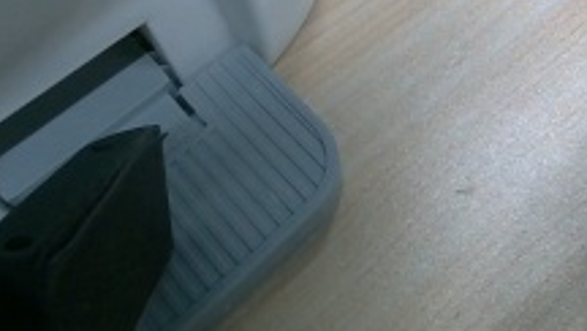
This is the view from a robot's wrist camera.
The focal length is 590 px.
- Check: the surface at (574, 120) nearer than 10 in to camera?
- Yep
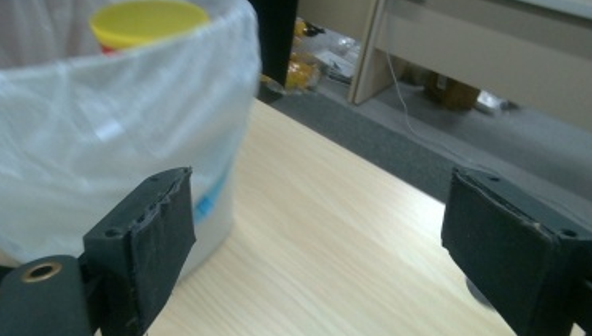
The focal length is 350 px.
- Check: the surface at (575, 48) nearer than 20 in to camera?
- Nope
